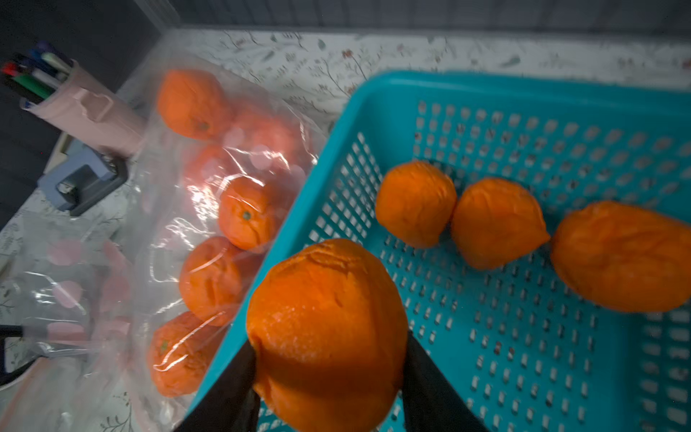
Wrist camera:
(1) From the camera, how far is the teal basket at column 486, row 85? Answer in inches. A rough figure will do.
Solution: approx. 7 in
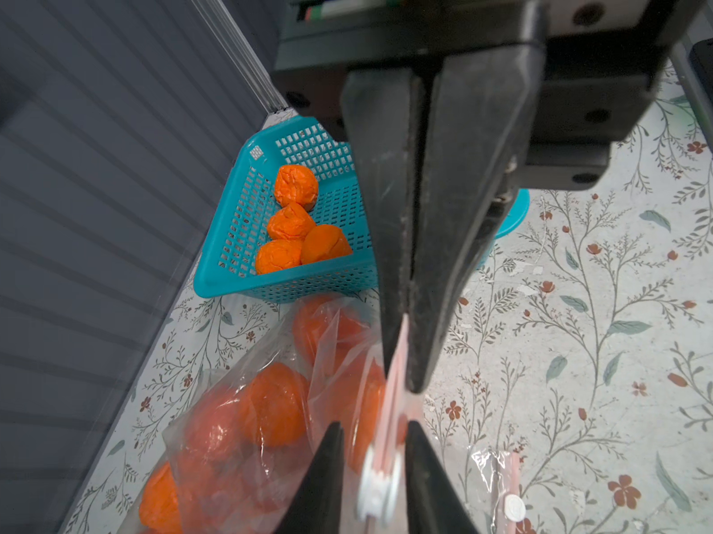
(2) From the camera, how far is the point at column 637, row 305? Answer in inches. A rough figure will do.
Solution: approx. 10 in
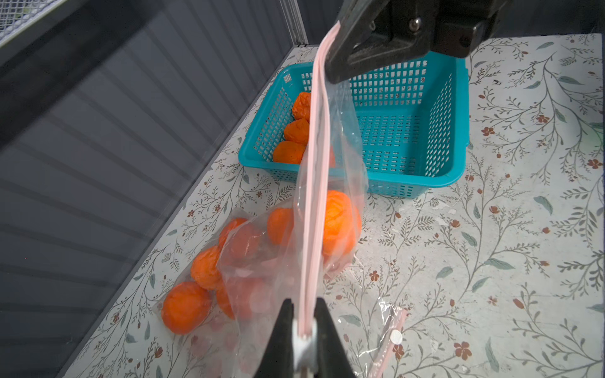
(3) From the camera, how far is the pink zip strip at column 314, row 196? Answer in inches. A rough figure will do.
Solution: approx. 4 in
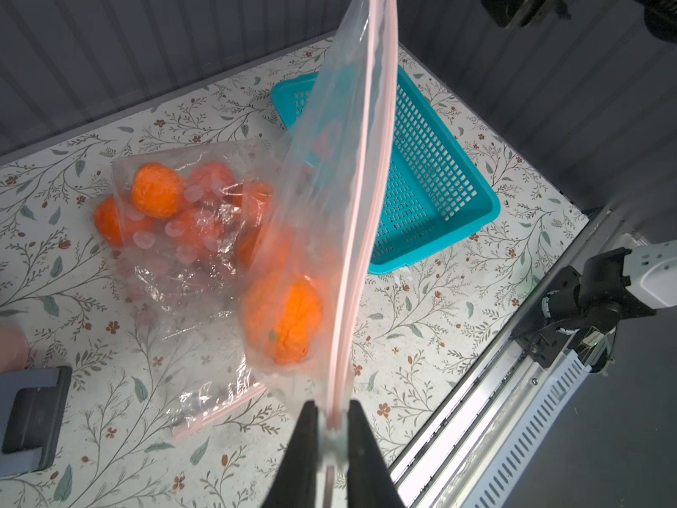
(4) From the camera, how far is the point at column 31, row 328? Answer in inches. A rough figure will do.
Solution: approx. 15 in
